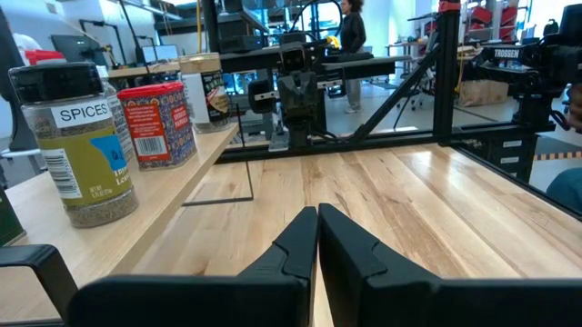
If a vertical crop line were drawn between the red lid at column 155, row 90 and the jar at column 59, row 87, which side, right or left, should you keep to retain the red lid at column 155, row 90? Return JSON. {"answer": "right"}
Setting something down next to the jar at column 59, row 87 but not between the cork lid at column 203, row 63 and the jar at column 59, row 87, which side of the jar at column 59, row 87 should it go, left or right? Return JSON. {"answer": "left"}
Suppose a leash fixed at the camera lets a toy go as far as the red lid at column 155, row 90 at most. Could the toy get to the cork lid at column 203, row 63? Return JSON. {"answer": "no"}
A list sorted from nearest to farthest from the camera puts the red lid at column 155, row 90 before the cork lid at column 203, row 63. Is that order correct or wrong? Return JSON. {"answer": "correct"}
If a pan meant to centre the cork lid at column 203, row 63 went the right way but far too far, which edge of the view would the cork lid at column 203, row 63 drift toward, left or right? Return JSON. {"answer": "right"}
